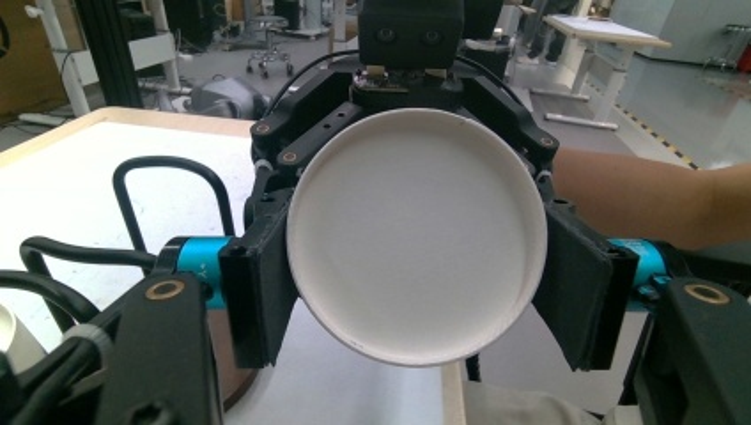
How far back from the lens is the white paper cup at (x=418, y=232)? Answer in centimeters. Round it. Approximately 8 cm.
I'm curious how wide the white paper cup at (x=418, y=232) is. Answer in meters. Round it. Approximately 0.05 m.
